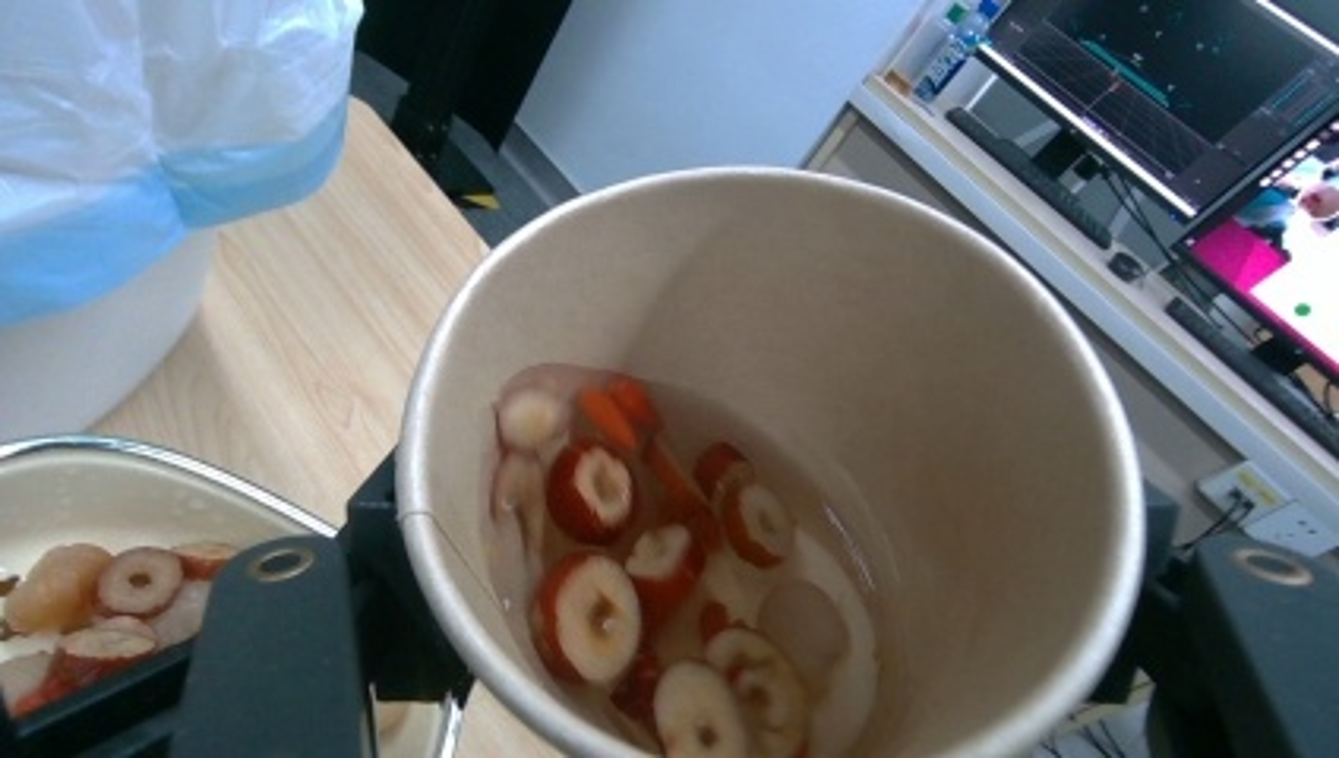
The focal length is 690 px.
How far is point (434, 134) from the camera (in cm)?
159.0
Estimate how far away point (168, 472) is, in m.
0.186
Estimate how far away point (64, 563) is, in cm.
16.6
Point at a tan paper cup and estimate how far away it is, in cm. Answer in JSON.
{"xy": [885, 364], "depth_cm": 10.6}
